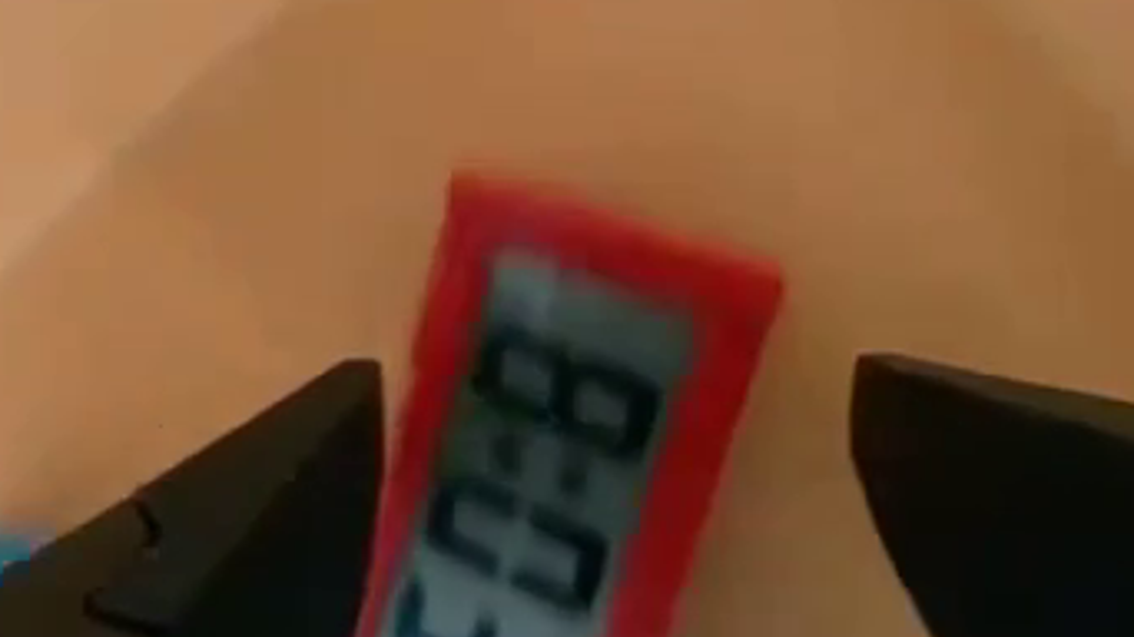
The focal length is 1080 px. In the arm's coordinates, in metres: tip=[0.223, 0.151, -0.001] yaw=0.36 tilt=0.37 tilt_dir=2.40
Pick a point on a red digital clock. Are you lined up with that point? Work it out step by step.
Red digital clock: pixel (552, 502)
Spot straight below the gripper: (634, 400)
Offset right in the picture: about -0.009 m
Offset up in the picture: about -0.012 m
Picture right, in the arm's axes = (cos(yaw), sin(yaw)) = (cos(0.36), sin(0.36)) = (0.936, 0.352)
Picture up, in the arm's axes = (-sin(yaw), cos(yaw)) = (-0.352, 0.936)
Move = offset right * picture right + offset up * picture up = -0.009 * (0.936, 0.352) + (-0.012) * (-0.352, 0.936) = (-0.004, -0.014) m
New position = tip + move = (0.223, 0.151) + (-0.004, -0.014) = (0.219, 0.137) m
Distance to move = sqrt((-0.004)^2 + (-0.014)^2) = 0.015 m
Lined up (within 0.02 m)? 0.015 < 0.02, so yes
